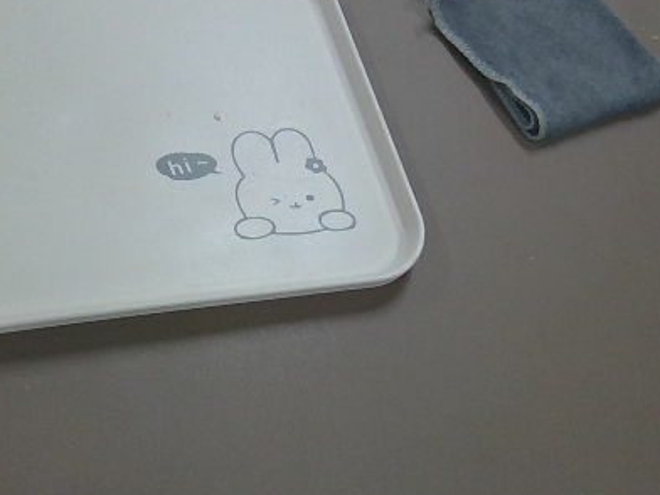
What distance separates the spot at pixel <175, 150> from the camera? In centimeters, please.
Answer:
Depth: 37.6 cm.
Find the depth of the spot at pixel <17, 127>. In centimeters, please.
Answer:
I'd estimate 35.9 cm.
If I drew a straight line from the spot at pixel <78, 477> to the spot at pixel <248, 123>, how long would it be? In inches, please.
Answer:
It comes to 7.6 in.
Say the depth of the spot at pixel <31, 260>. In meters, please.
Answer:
Somewhere near 0.324 m.
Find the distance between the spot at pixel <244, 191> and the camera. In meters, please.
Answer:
Depth: 0.373 m.
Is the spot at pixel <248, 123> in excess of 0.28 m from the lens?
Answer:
Yes.
